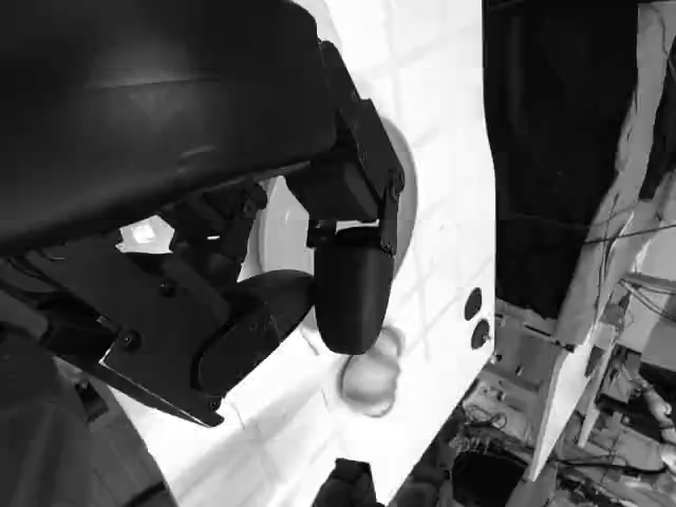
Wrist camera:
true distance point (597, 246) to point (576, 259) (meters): 0.052
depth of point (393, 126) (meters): 0.377
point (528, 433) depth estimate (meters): 2.270
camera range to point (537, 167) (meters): 0.855
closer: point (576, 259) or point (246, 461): point (246, 461)
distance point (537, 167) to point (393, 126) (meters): 0.598
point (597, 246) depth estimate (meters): 0.848
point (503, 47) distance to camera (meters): 0.800
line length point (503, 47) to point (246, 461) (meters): 0.831
